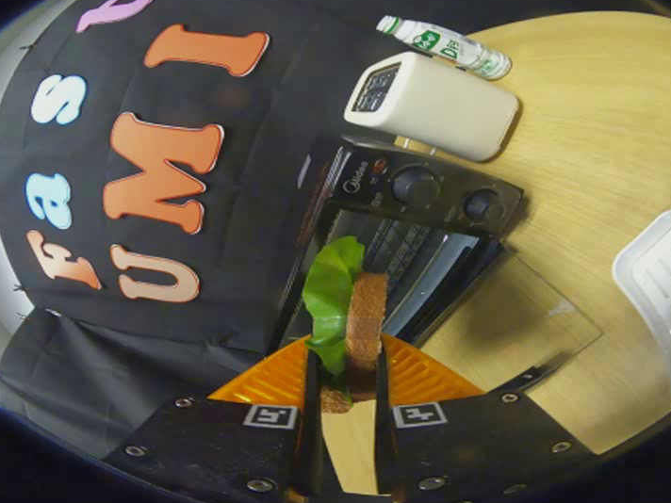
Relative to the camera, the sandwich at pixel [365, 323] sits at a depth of twelve centimetres.
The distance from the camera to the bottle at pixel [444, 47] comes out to twenty-nine centimetres.
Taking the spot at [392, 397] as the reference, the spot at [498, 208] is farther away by fifteen centimetres.
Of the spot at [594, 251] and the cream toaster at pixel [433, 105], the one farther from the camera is the cream toaster at pixel [433, 105].
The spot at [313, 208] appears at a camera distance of twenty-five centimetres.
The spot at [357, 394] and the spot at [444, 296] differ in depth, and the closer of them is the spot at [357, 394].
